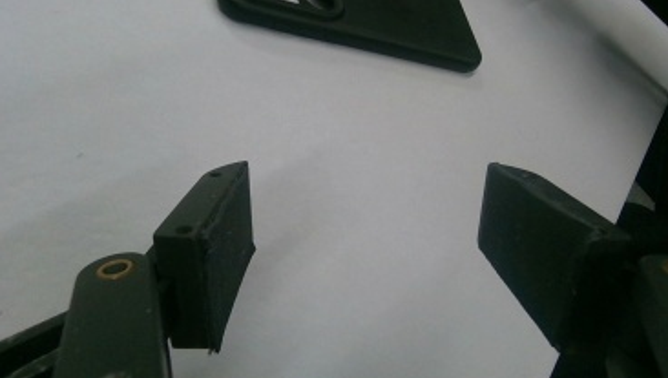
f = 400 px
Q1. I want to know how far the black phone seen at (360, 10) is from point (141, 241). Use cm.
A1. 16.8cm

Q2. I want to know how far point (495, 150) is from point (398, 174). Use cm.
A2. 7.6cm

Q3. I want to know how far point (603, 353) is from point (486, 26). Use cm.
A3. 26.9cm

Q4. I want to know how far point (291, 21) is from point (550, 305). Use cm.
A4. 16.8cm

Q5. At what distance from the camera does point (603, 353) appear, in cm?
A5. 7.6cm

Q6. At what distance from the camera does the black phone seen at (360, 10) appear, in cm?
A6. 22.0cm

